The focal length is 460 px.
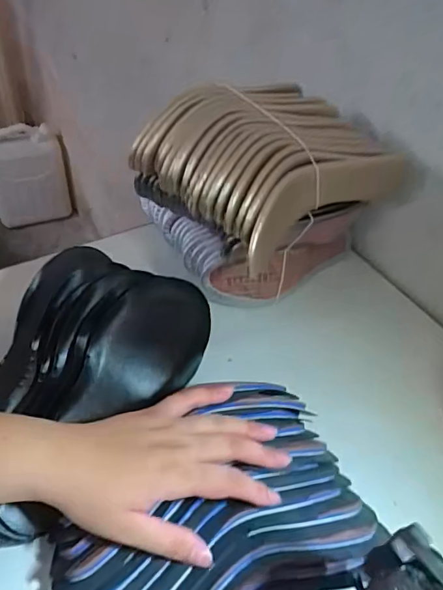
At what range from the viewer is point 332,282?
0.57 meters

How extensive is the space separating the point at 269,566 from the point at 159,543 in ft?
0.25

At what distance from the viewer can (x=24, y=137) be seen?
159.9 centimetres

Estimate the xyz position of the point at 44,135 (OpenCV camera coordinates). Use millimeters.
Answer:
(-619, -557, 1603)

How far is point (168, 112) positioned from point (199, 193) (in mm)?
104

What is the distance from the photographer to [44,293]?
448 millimetres

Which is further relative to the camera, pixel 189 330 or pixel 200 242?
pixel 200 242

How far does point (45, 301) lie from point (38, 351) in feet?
0.16

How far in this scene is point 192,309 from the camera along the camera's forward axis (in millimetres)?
430

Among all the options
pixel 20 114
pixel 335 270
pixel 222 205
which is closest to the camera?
pixel 222 205

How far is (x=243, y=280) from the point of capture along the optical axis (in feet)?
1.71

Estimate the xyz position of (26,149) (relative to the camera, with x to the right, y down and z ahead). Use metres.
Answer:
(-0.663, -0.495, 1.557)

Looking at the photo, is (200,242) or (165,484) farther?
(200,242)

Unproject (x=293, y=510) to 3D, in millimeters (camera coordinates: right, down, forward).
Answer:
(52, 157, 333)

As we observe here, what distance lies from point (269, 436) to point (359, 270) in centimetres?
30.6

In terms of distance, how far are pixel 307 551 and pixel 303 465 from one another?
61 millimetres

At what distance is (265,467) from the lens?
343mm

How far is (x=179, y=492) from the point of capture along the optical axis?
308 millimetres

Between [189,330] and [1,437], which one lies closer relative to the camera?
[1,437]

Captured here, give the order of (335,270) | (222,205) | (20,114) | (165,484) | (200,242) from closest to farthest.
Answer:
1. (165,484)
2. (222,205)
3. (200,242)
4. (335,270)
5. (20,114)

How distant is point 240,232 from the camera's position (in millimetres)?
402

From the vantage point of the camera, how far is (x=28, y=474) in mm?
297

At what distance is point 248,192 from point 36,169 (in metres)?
1.40
